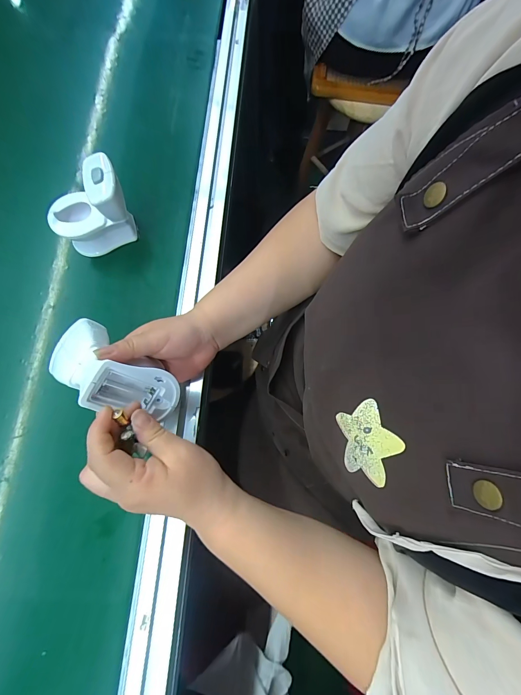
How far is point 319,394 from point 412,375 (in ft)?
0.312

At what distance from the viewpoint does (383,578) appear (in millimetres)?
274

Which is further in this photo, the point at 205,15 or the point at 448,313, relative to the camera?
the point at 205,15

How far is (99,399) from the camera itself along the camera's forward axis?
0.878ft

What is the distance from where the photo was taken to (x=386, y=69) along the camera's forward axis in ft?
2.496

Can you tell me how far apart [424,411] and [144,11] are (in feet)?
2.516

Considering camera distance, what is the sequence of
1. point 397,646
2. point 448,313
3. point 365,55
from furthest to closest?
1. point 365,55
2. point 397,646
3. point 448,313

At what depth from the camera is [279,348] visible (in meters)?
0.400

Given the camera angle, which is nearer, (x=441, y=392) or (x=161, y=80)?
(x=441, y=392)

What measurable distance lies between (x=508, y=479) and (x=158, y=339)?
0.921ft

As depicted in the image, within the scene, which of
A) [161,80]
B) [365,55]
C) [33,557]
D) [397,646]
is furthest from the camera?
[365,55]

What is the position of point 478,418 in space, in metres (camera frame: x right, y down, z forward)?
(0.134, 0.043, 0.186)

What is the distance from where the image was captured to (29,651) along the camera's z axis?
29.9 cm

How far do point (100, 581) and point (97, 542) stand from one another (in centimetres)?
3.6

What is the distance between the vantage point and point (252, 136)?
1.188m

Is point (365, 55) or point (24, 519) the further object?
point (365, 55)

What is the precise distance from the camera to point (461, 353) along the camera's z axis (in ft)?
0.642

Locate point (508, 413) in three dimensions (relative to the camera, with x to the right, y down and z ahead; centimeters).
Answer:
(14.1, 3.7, 17.4)

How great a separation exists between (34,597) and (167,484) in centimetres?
23.2

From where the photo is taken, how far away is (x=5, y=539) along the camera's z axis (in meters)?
0.327

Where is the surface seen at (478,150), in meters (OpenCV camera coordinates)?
(0.127, -0.115, 0.177)

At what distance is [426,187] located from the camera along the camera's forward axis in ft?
0.667

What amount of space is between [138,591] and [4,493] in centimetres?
18.5
